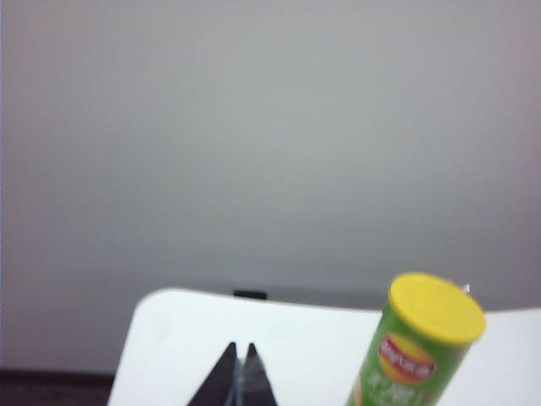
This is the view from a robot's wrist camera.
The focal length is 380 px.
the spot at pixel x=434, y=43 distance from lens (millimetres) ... 713
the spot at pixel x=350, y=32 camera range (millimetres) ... 688
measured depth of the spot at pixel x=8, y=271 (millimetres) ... 878
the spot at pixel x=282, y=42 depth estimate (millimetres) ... 685
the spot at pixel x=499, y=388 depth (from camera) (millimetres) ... 484
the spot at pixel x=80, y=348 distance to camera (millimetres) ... 1027
